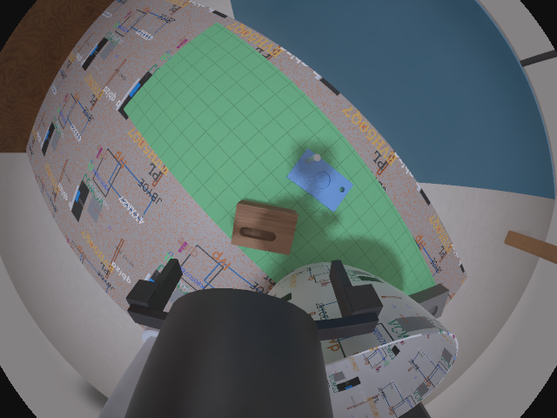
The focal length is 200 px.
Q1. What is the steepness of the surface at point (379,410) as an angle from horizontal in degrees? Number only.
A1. 89

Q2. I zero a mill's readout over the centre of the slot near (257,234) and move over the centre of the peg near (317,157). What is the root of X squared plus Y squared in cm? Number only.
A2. 10.5

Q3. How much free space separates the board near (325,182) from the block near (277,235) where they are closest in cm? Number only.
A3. 2.8

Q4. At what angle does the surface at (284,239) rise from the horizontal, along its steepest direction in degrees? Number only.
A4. 0

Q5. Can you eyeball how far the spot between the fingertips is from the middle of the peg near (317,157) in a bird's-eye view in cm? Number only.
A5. 9.6

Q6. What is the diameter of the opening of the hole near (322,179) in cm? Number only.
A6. 2.3

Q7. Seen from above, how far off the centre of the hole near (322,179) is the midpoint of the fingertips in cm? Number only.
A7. 9.4

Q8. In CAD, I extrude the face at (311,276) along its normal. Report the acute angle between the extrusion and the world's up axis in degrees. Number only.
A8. 79

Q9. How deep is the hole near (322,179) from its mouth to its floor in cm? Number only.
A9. 0.5

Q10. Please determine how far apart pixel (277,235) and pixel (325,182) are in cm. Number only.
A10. 9.4

